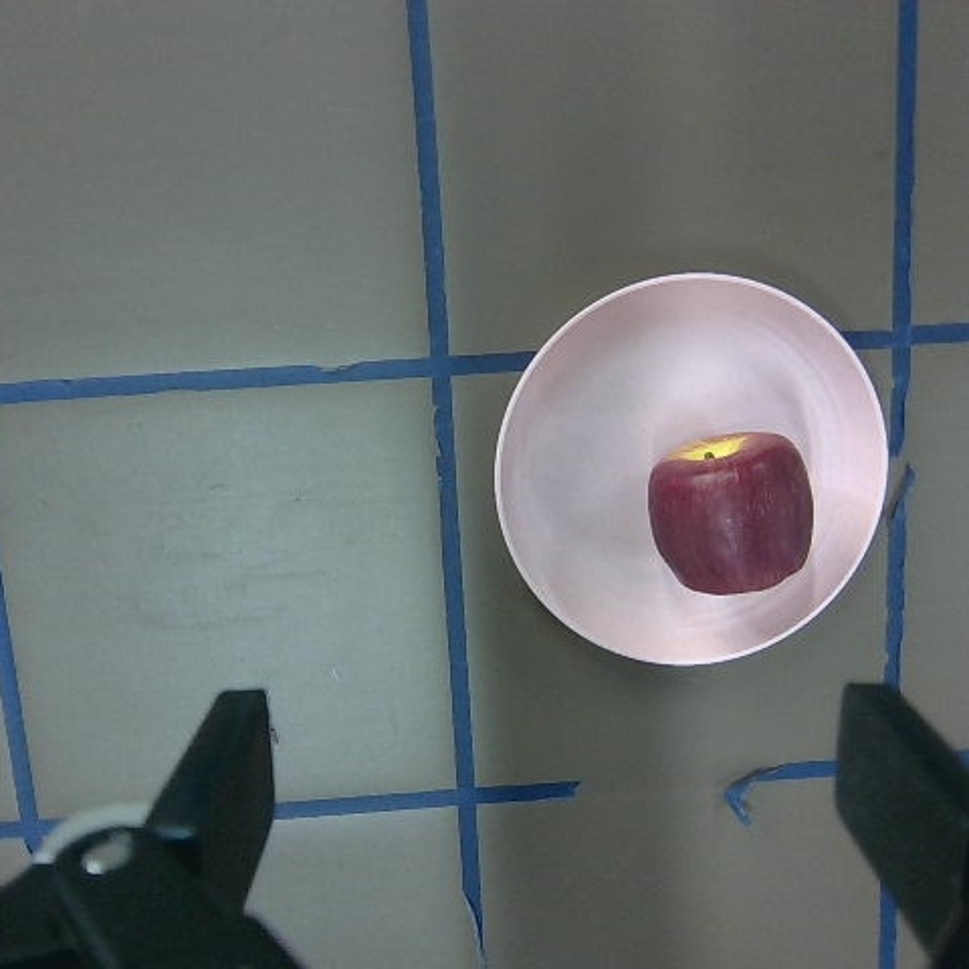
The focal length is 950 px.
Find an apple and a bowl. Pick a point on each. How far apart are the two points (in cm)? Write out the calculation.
Apple: pixel (731, 499), depth ≈ 41.9 cm
Bowl: pixel (673, 362), depth ≈ 48.1 cm
Offset in the image plane ≈ 7.0 cm
Depth offset = 48.1 - 41.9 = 6.2 cm
Total distance = √(offset in the image plane² + depth offset²) = √(7.0² + 6.2²) = 9.4 cm
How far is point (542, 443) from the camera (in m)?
0.482
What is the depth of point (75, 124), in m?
0.453
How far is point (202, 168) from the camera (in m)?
0.459
